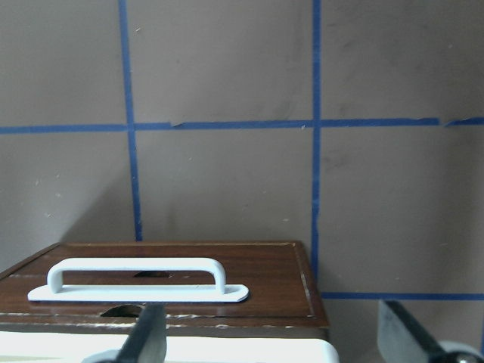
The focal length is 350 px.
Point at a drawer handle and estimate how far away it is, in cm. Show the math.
Position in the image: (54, 291)
Endpoints: (47, 279), (224, 279)
Size in pixels = 224 - 47 = 177 px
Actual size ≈ 16.7 cm
Distance = focal length * actual size / size in pixels = 350 * 16.7 / 177 = 33.0 cm
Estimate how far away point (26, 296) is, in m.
0.338
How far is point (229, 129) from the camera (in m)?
0.457
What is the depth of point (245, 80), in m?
0.445
